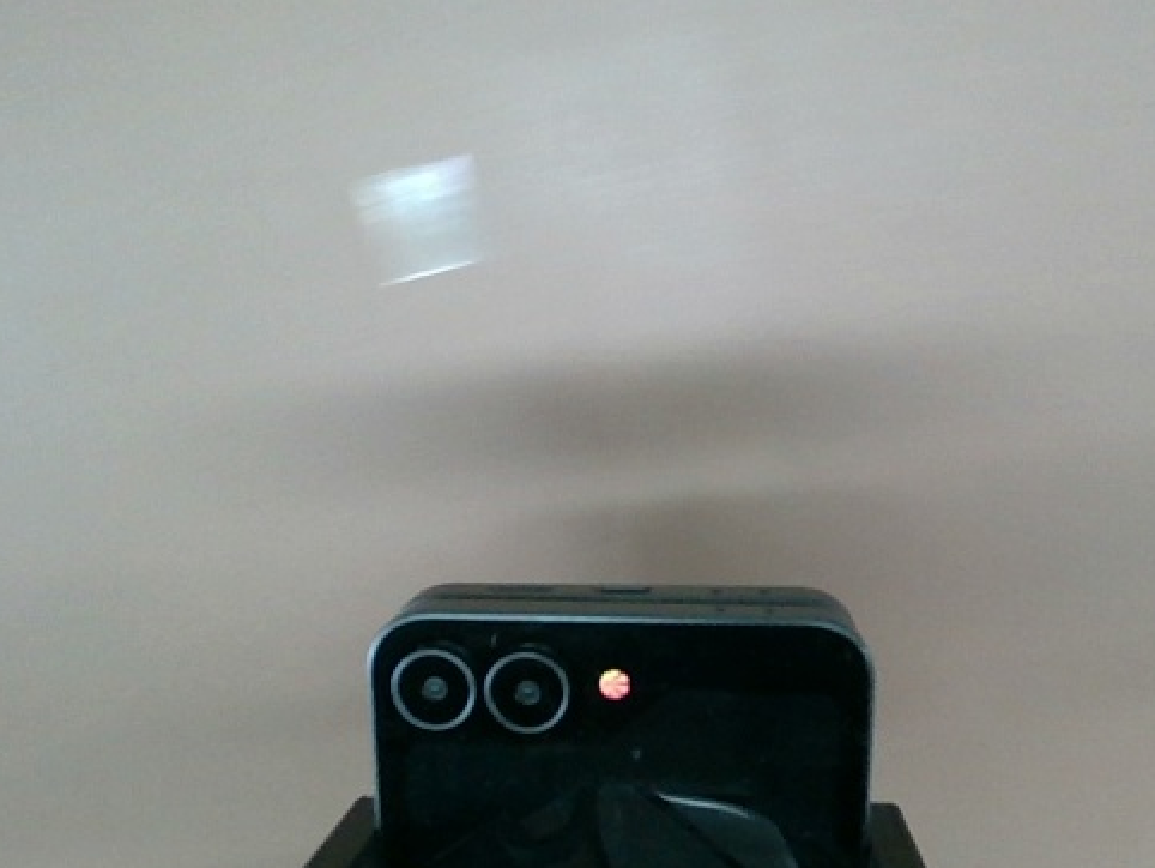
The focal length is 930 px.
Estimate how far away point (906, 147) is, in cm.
26.6
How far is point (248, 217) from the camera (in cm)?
26.3
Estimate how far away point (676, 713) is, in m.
0.132
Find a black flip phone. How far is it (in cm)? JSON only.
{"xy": [626, 768], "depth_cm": 13.3}
